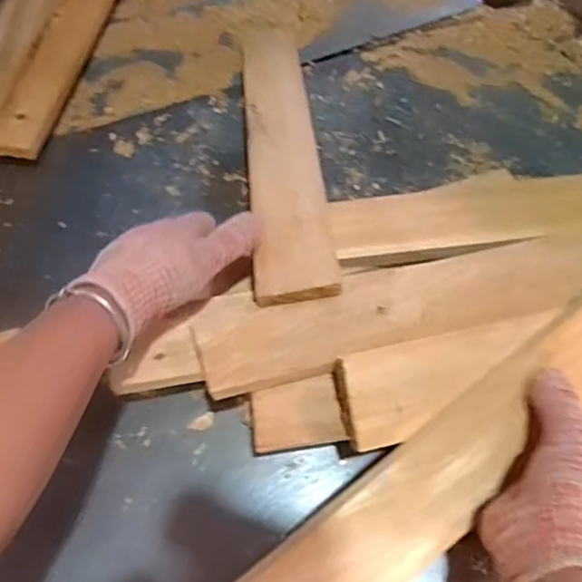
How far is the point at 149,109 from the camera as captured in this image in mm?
711

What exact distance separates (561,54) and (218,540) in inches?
27.88

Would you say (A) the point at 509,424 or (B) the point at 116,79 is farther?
(B) the point at 116,79

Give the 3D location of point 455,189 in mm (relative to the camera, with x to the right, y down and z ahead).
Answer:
(163, -100, 560)

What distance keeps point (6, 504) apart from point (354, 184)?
0.47m

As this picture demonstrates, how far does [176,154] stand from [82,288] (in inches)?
12.56

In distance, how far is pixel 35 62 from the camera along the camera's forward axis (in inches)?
27.32

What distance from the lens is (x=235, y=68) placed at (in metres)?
0.74

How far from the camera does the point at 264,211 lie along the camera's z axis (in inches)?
19.58

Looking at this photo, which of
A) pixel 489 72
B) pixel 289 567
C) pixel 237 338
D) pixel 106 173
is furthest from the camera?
pixel 489 72

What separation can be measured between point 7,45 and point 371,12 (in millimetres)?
494

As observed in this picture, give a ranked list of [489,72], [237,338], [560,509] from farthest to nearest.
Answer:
[489,72] > [237,338] > [560,509]

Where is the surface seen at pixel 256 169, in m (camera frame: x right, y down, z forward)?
(-0.034, -0.118, 0.549)

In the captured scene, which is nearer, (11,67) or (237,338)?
(237,338)

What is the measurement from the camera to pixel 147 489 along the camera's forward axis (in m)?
0.47

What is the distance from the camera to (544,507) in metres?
0.33

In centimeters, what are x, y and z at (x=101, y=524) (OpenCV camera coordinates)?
(-15.3, 18.7, 45.5)

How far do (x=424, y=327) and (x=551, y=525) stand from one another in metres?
0.16

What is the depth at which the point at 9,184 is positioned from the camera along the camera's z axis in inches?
25.64

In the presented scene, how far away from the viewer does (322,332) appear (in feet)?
1.43

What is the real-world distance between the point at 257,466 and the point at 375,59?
54.3cm

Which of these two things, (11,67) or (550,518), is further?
(11,67)

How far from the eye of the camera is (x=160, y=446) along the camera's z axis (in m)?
0.48
